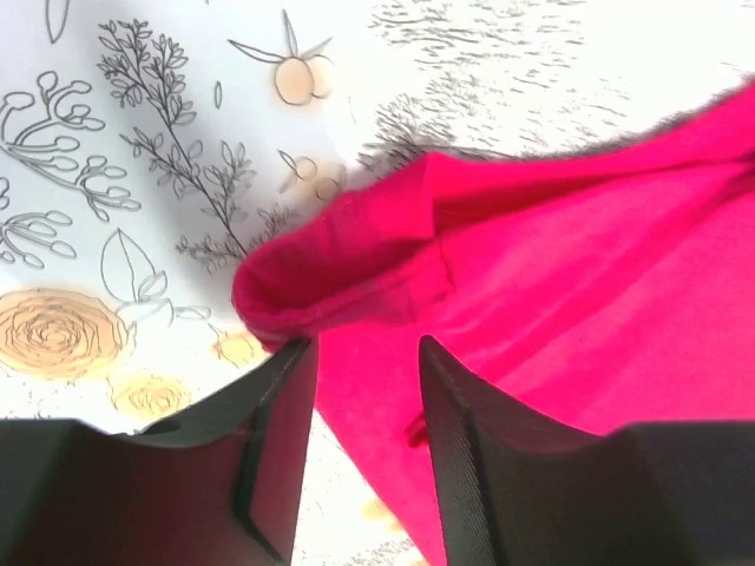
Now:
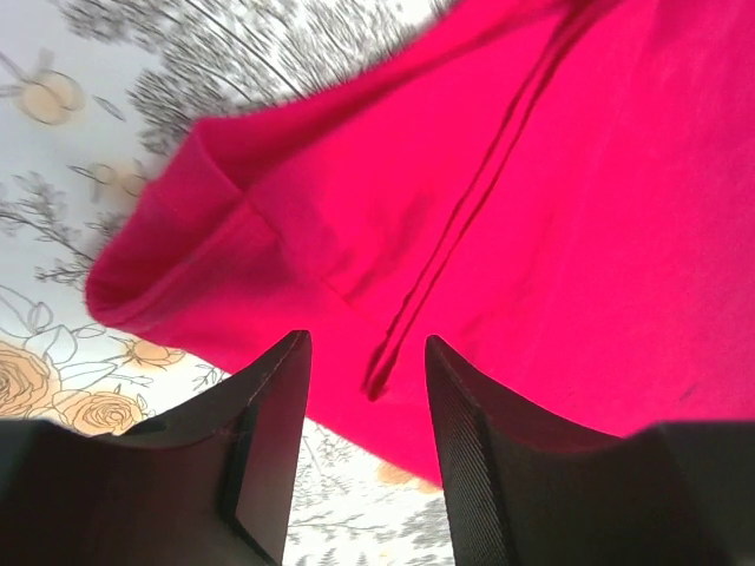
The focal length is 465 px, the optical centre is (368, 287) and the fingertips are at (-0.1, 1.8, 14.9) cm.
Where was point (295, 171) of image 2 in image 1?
[490, 231]
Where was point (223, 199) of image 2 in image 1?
[412, 235]
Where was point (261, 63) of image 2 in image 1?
[504, 116]
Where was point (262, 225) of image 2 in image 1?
[442, 274]
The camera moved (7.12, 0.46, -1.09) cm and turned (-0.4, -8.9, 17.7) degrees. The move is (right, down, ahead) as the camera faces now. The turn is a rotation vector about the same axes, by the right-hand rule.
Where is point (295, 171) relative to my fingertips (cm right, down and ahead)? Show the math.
Match in image 1: (490, 231)
Lens distortion: small
With the camera's turn undone = (490, 231) rotated by (0.4, 8.9, -17.7) degrees = (545, 177)
Shift in x = 545 − 295 = 250 px
Pixels from centre = 545 − 368 = 177 px
Depth = (focal length × move right − pixels from centre × move ahead) ÷ shift = (465 × 7.12 − 177 × (-1.09)) ÷ 250 = (3310.8 − (-192.93)) ÷ 250 = 3503.73 ÷ 250 = 14.0 cm
Right of the camera = (x − centre x) × depth ÷ focal length = (295 − 368) × 14.0 ÷ 465 = -2.2 cm
Down from the camera = (y − centre y) × depth ÷ focal length = (171 − 287) × 14.0 ÷ 465 = -3.5 cm
From the fingertips = (right, down, depth) − fingertips = (-2.2, -3.5, 14.0) − (-0.1, 1.8, 14.9) = (-2.1, -5.3, -0.9) cm
Between the fingers? no
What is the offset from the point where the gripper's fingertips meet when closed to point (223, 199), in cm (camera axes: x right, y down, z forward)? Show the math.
Match in image 1: (412, 235)
Lens distortion: small
With the camera's turn undone = (412, 235) rotated by (0.4, 8.9, -17.7) degrees = (466, 208)
Shift in x = 466 − 223 = 243 px
Pixels from centre = 466 − 368 = 98 px
Depth = (focal length × move right − pixels from centre × move ahead) ÷ shift = (465 × 7.12 − 98 × (-1.09)) ÷ 243 = (3310.8 − (-106.82)) ÷ 243 = 3417.62 ÷ 243 = 14.1 cm
Right of the camera = (x − centre x) × depth ÷ focal length = (223 − 368) × 14.1 ÷ 465 = -4.4 cm
Down from the camera = (y − centre y) × depth ÷ focal length = (199 − 287) × 14.1 ÷ 465 = -2.7 cm
From the fingertips = (right, down, depth) − fingertips = (-4.4, -2.7, 14.1) − (-0.1, 1.8, 14.9) = (-4.3, -4.5, -0.8) cm
Between the fingers? no
